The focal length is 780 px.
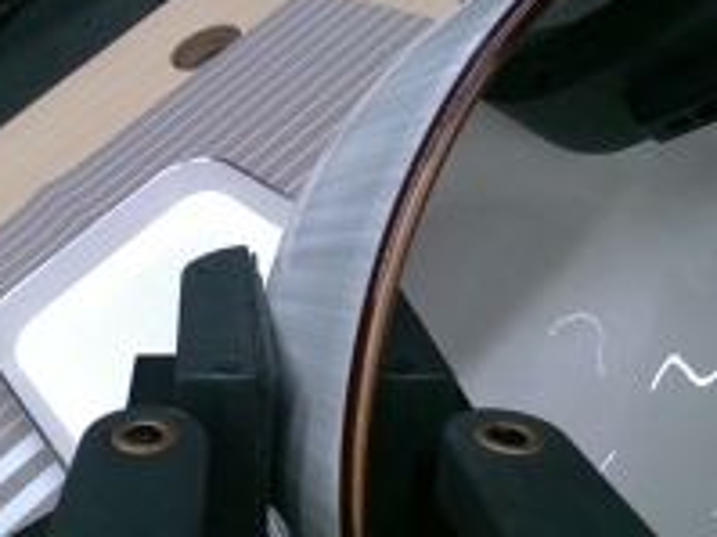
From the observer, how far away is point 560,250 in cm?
14.5

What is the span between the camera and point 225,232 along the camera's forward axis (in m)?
0.382

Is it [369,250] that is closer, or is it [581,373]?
[369,250]

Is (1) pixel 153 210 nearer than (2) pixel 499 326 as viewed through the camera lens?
No

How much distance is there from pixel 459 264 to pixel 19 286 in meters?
0.289

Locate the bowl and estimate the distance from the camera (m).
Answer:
(617, 293), 0.148 m

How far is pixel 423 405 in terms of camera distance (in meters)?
0.075

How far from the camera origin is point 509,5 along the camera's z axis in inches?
3.17

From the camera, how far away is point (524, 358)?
14.5 centimetres

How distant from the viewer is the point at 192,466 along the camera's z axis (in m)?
0.062

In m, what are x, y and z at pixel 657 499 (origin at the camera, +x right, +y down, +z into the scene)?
(0.048, 0.038, 0.140)

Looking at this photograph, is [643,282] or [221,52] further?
[221,52]

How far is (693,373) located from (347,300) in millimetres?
94

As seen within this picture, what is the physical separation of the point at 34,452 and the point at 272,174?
18.1 centimetres

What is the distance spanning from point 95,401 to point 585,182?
25.0 cm

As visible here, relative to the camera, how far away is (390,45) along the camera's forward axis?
0.458 metres

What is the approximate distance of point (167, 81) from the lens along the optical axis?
496mm

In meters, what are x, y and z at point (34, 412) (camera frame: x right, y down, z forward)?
(-0.137, 0.061, 0.313)
